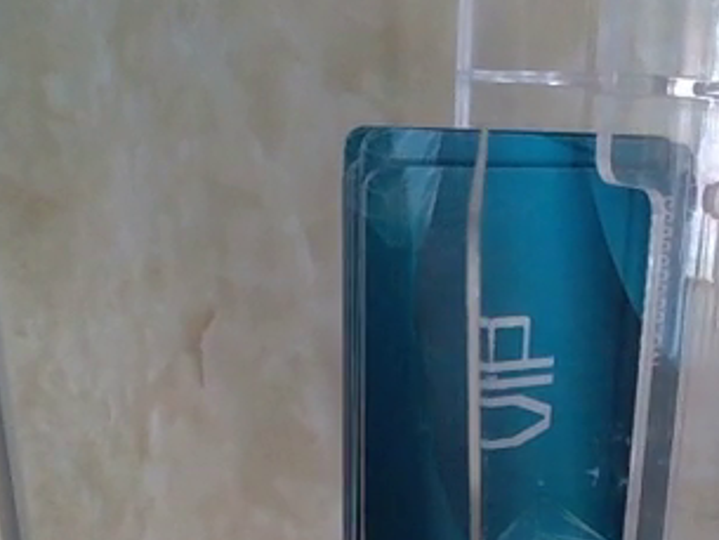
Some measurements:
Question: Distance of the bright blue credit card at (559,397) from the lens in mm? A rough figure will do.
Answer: 137 millimeters

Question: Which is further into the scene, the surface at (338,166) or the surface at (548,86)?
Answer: the surface at (338,166)

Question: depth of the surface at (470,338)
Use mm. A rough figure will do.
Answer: 129 millimeters

